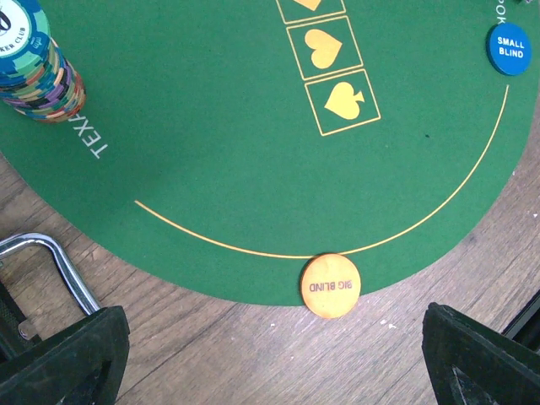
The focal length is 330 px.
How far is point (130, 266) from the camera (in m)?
0.22
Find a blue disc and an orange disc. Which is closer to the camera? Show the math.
Blue disc: at (509, 48), depth ≈ 30.3 cm
Orange disc: at (329, 286), depth ≈ 25.1 cm
Comparison: 25.1 < 30.3
Answer: orange disc
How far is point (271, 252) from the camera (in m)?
0.24
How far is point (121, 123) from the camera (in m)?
0.22
